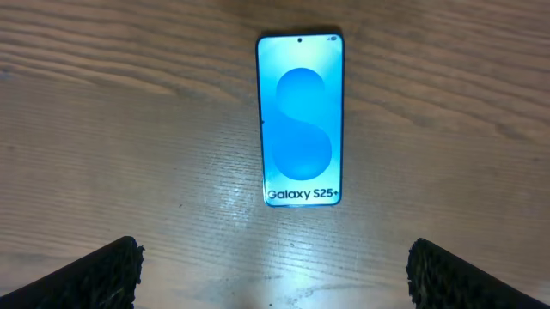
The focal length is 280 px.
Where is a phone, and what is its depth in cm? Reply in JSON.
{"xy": [298, 58], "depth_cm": 23.9}
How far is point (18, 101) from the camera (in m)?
0.26
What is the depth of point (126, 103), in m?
0.26
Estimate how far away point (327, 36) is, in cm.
23.4
